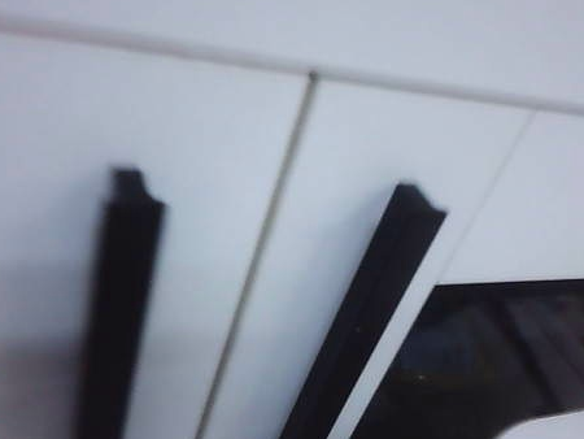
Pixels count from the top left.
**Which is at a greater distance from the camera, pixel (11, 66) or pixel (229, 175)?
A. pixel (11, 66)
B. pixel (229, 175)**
B

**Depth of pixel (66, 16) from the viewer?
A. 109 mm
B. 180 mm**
A

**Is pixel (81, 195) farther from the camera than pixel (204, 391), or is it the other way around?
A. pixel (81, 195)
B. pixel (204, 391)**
B

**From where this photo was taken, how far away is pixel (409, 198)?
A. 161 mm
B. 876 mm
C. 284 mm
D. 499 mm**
A

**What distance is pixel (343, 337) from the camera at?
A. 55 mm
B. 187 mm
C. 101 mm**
B

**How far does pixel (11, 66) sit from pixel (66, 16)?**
14 mm

